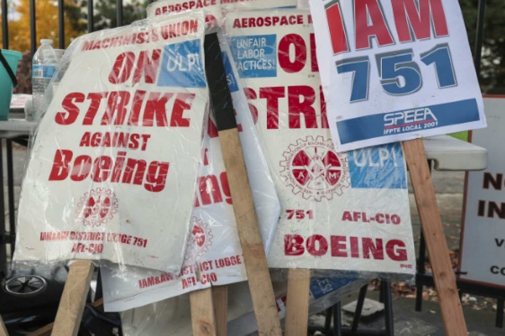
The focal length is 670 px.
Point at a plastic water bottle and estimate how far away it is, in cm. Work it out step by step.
Pixel: (43, 71)
Edges: (36, 112), (48, 40)
Span in the image = √((48 − 36)² + (112 − 40)²) = 73 px
Actual span ≈ 20.2 cm
Depth = focal length × actual span ÷ span in the image = 670 × 20.2 ÷ 73 = 185.4 cm
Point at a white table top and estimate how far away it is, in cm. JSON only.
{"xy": [15, 125], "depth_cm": 176.7}
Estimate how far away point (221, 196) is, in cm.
153.7
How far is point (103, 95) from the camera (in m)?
1.636
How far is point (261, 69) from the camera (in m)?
1.590
